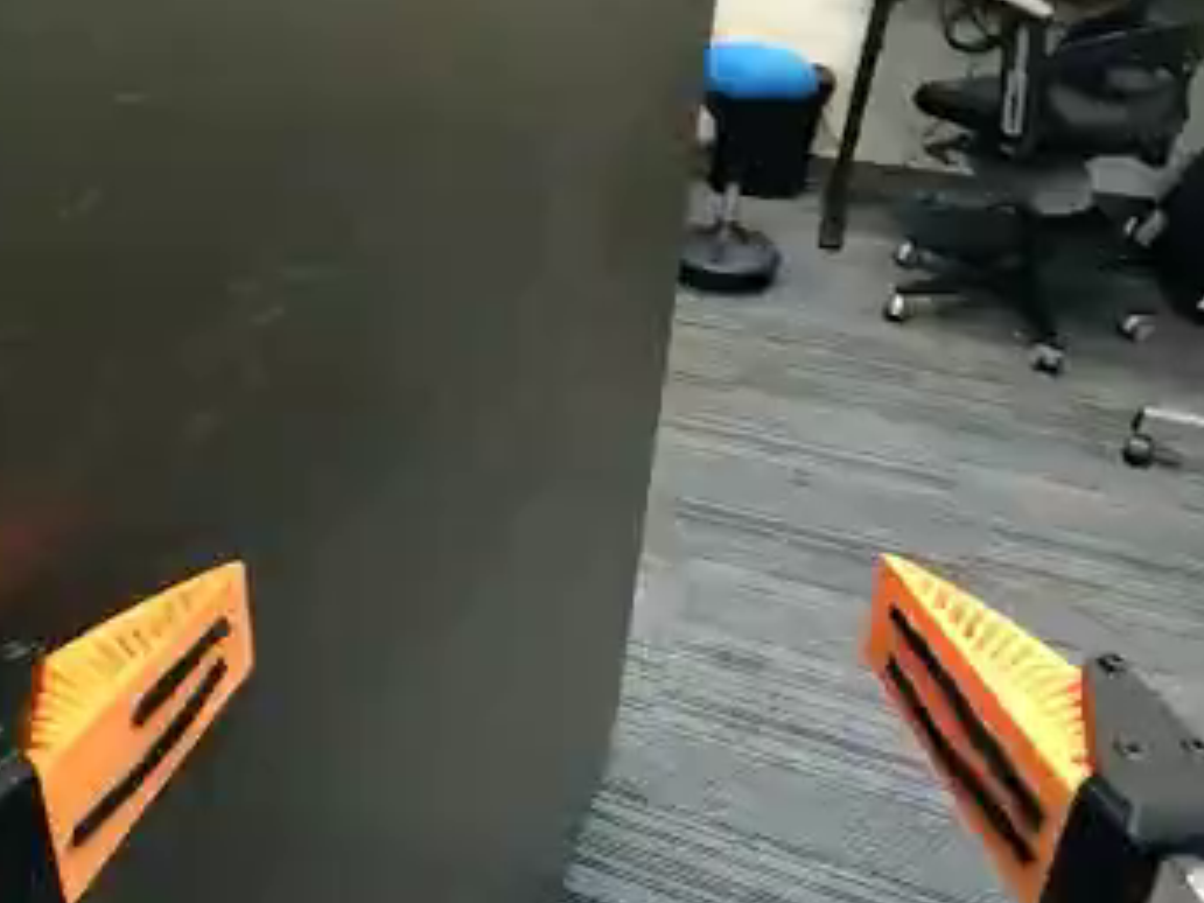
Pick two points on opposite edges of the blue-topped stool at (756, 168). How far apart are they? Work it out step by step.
Actual size ≈ 62.3 cm
Opposite edges: (740, 291), (773, 48)
Apparent size = sqrt((773 - 740)^2 + (291 - 48)^2) = 245 px
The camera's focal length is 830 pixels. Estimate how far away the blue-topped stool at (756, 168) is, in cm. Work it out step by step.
Distance = focal length * actual size / apparent size = 830 * 62.3 / 245 = 211.1 cm
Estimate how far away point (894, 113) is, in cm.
280.8
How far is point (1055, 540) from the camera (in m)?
1.513
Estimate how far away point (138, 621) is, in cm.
15.3
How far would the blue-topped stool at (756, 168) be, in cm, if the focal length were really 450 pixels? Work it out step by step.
Distance = focal length * actual size / apparent size = 450 * 62.3 / 245 = 114.4 cm
